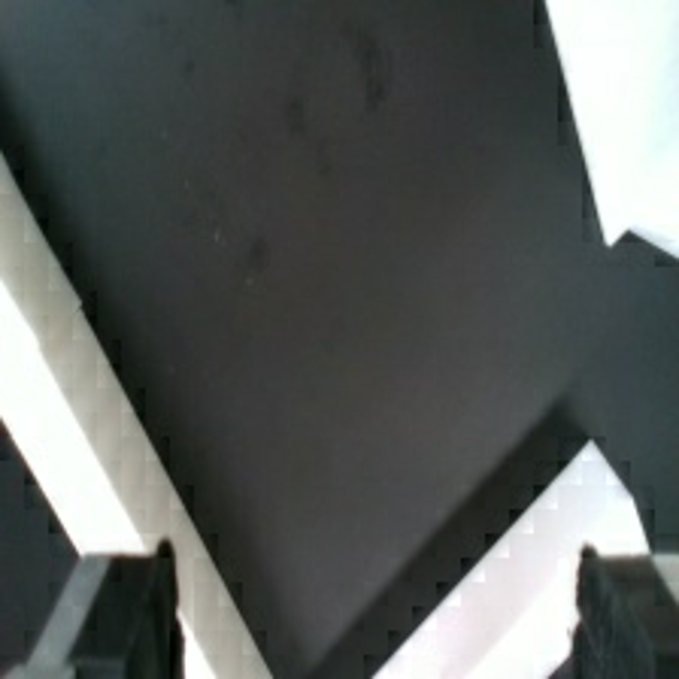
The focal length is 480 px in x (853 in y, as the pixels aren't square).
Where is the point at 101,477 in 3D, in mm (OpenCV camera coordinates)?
(-87, 29, 172)

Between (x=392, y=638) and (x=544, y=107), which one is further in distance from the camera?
(x=392, y=638)

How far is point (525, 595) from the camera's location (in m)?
0.193

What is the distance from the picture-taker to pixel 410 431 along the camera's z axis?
20.3 cm

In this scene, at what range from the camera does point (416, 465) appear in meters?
0.206

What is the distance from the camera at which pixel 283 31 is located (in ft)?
0.573

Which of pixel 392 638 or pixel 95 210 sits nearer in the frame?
pixel 95 210

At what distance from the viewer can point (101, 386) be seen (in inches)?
7.27

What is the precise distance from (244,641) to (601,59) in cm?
19.8

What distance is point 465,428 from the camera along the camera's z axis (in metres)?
0.204

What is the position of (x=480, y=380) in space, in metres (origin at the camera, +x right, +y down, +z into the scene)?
(0.057, 0.011, 0.201)

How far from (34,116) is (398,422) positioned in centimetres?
15.4

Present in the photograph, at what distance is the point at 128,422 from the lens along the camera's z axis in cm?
19.2

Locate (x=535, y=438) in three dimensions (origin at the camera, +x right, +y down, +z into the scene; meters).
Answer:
(0.082, 0.025, 0.206)

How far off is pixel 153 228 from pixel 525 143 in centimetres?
14.5

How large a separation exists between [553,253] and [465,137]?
0.149 ft

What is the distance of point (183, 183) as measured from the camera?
0.182 m

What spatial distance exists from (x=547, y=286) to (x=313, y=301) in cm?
9.5

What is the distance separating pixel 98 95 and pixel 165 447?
0.081 meters

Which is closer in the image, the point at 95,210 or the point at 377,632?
the point at 95,210

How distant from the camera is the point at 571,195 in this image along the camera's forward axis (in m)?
0.190
